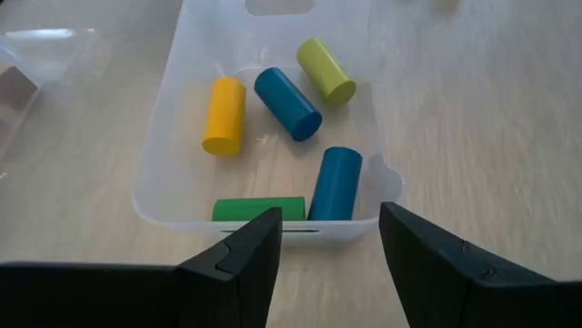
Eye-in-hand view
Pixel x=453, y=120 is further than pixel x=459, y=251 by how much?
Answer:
about 18.1 centimeters
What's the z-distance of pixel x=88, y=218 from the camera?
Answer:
about 23.1 centimeters
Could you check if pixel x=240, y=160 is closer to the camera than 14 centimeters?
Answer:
no
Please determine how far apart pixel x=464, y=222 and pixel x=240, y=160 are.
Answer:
about 17.6 centimeters
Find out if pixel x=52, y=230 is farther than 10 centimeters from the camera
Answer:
yes
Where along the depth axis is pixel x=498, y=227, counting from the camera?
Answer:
about 20.7 centimeters
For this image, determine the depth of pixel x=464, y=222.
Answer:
about 21.0 centimeters
